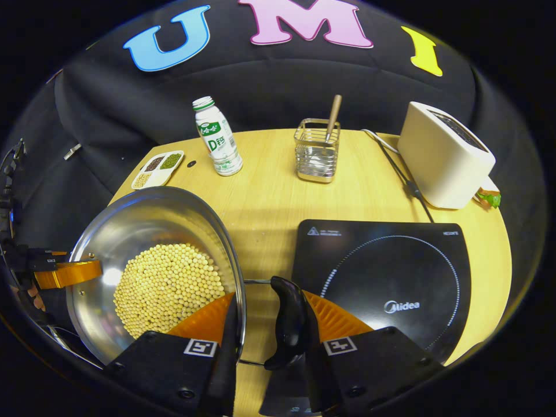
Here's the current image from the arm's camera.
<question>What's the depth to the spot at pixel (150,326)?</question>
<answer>about 13.2 centimeters</answer>
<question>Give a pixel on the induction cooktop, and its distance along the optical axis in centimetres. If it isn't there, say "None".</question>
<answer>(388,283), 18.4 centimeters</answer>
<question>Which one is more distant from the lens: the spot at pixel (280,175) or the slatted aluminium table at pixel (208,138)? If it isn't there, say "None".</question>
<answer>None</answer>
